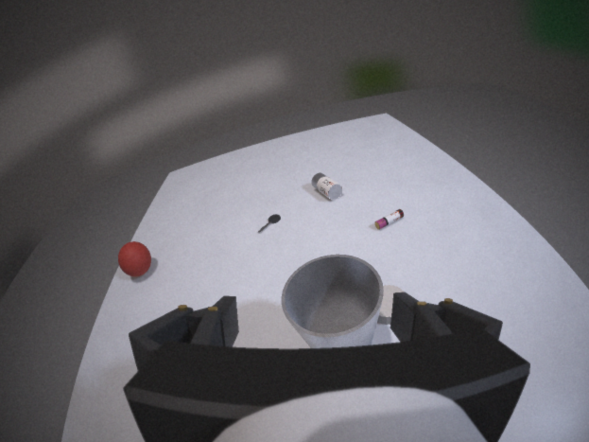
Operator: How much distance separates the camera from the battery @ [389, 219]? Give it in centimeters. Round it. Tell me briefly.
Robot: Estimated at 41 cm.
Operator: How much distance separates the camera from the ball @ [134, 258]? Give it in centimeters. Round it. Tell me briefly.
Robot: Maybe 42 cm.
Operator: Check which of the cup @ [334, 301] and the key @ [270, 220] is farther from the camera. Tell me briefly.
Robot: The key is the more distant one.
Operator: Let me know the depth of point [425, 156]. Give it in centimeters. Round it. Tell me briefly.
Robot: Roughly 56 cm.
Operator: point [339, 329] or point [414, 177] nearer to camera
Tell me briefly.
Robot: point [339, 329]
